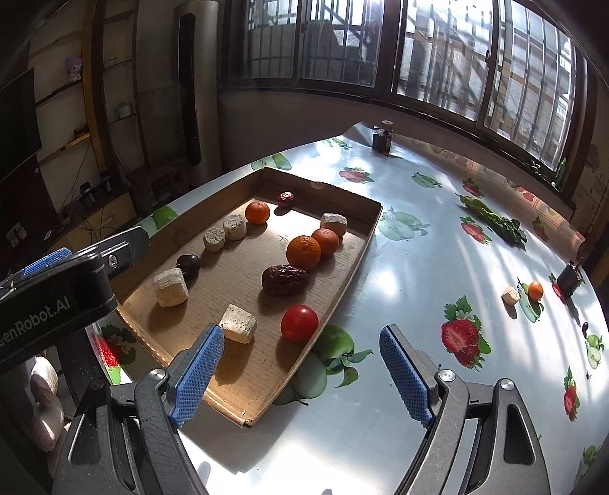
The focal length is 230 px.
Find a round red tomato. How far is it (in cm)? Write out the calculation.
Position in the image: (300, 322)
Edges: (288, 341), (309, 307)
Apparent span = sqrt((309 - 288)^2 + (341 - 307)^2) = 40 px
Physical span: about 3.2 cm
Depth = focal length * physical span / apparent span = 230 * 3.2 / 40 = 18.4 cm
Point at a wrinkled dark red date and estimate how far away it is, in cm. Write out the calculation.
Position in the image: (285, 280)
Edges: (261, 281), (308, 281)
Apparent span = 308 - 261 = 47 px
Physical span: about 4.5 cm
Depth = focal length * physical span / apparent span = 230 * 4.5 / 47 = 22.0 cm
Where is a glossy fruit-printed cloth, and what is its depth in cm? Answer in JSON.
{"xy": [418, 274], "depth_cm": 26.0}
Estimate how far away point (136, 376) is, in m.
0.146
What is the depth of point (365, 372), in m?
0.177
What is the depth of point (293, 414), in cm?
15.0
